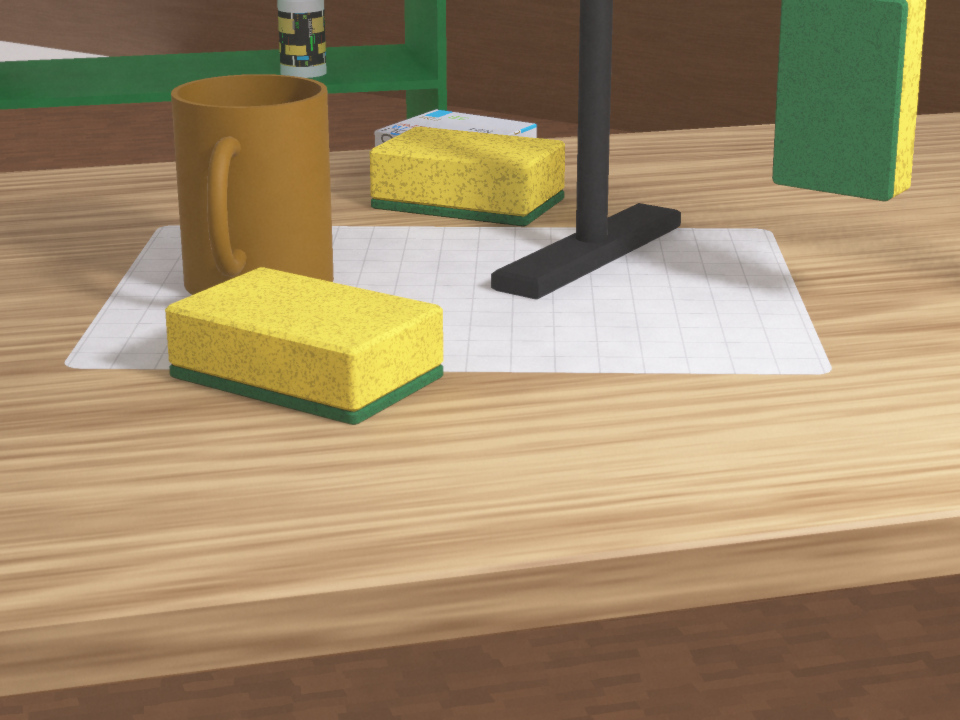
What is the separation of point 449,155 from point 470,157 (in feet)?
0.045

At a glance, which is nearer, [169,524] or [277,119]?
[169,524]

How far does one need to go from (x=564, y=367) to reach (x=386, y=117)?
156.10 inches

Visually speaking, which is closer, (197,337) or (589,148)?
(197,337)

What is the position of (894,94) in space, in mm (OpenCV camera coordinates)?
(198, -127, 830)

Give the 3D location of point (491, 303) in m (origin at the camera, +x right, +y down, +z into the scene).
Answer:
(0.006, -0.030, 0.917)

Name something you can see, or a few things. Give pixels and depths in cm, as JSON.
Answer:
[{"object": "mug", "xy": [252, 177], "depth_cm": 89.1}]

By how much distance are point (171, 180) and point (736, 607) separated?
1.259 metres

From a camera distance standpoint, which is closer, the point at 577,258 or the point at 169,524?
the point at 169,524

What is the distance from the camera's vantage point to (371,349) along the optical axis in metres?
0.763

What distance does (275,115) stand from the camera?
88.3cm

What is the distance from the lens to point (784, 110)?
2.843 ft

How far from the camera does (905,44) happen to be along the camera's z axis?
0.825 m

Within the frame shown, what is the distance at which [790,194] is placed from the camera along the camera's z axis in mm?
1114

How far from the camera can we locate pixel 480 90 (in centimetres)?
478.9

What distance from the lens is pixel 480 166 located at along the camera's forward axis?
41.17 inches

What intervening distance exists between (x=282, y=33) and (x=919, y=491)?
1787mm

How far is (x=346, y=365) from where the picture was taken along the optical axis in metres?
0.756
